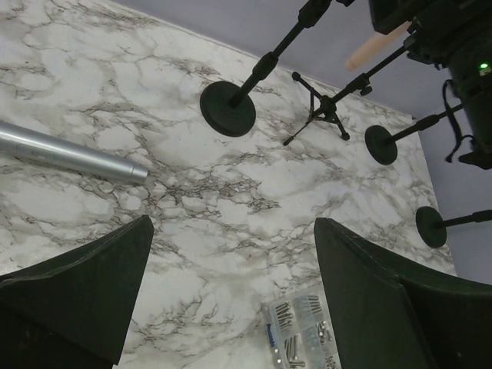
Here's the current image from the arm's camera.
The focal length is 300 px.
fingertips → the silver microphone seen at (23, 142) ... 32.8 cm
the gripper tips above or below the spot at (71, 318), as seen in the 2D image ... above
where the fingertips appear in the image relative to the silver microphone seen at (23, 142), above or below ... below
